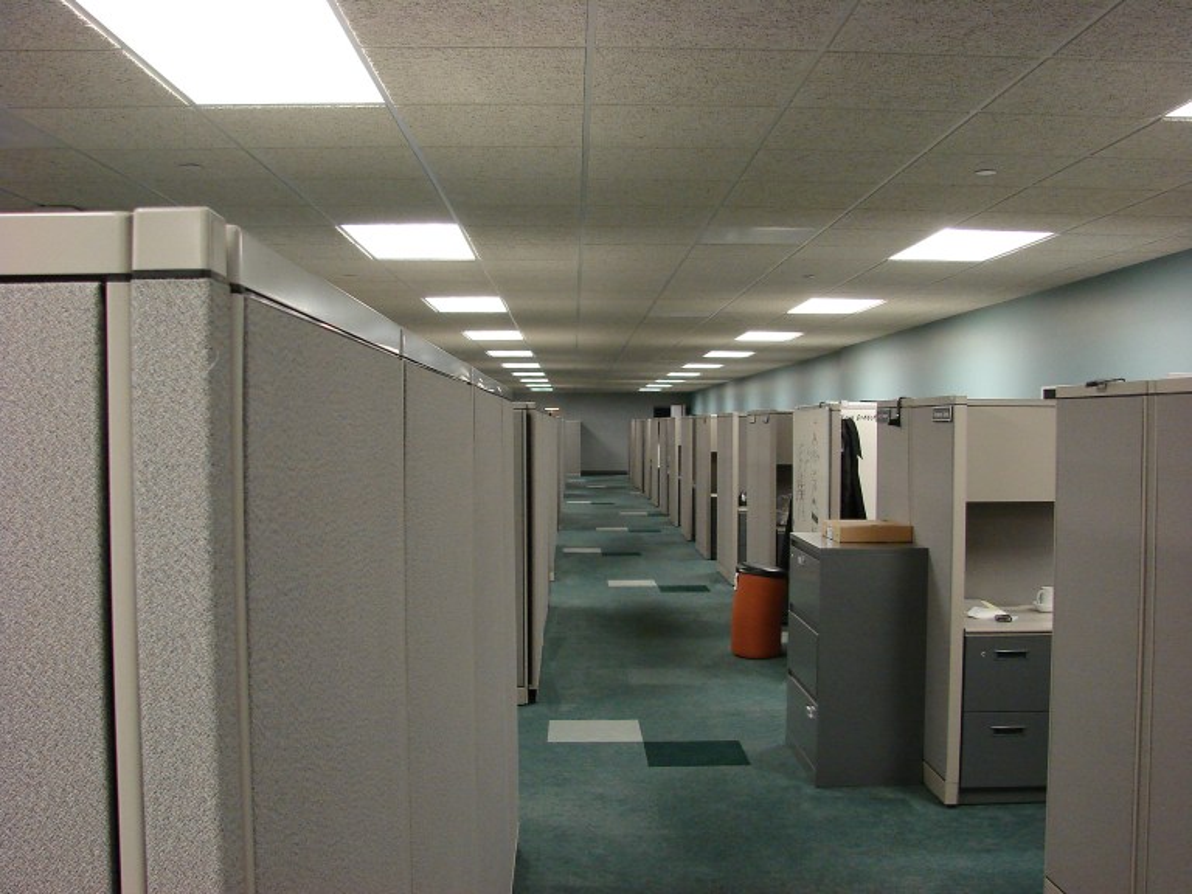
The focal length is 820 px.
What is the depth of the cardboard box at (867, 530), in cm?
333.8
